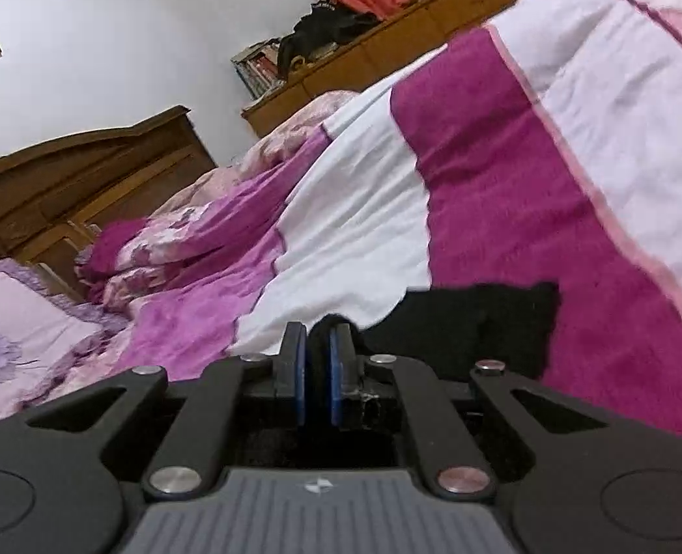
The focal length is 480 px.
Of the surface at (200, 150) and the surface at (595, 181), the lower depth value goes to the surface at (595, 181).
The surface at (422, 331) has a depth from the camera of 42.8 cm.
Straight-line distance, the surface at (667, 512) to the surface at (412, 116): 69.4 cm.
